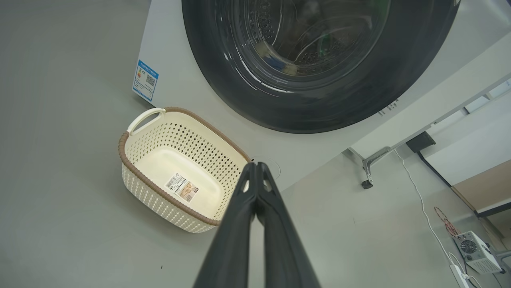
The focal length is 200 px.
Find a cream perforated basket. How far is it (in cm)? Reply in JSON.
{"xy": [178, 146], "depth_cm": 55.6}
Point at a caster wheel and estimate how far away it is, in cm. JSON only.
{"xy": [366, 184], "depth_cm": 114.3}
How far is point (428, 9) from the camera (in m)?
0.283
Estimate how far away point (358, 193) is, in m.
1.075
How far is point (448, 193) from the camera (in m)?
2.578
